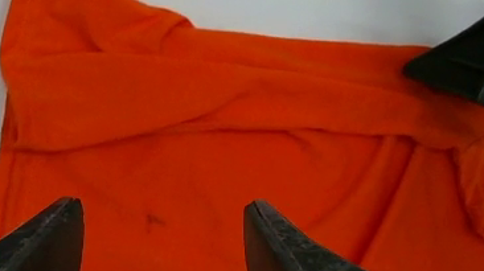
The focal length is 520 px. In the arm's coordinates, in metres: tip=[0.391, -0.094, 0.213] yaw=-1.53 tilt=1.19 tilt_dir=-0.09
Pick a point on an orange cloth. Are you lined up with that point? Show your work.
Orange cloth: pixel (159, 119)
Where the gripper would land if lowered vertically: (76, 258)
Error right in the image ~ 0.048 m
Error up in the image ~ 0.093 m
Image right, in the arm's axes = (cos(yaw), sin(yaw)) = (cos(-1.53), sin(-1.53)) = (0.041, -0.999)
Image up, in the arm's axes = (-sin(yaw), cos(yaw)) = (0.999, 0.041)
Move = error right * image right + error up * image up = 0.048 * (0.041, -0.999) + 0.093 * (0.999, 0.041) = (0.095, -0.044) m
Target = tip + move = (0.391, -0.094) + (0.095, -0.044) = (0.486, -0.138) m
Distance to move = sqrt(0.095**2 + (-0.044)**2) = 0.105 m
Lined up (within 0.02 m)? 0.105 >= 0.02, so no
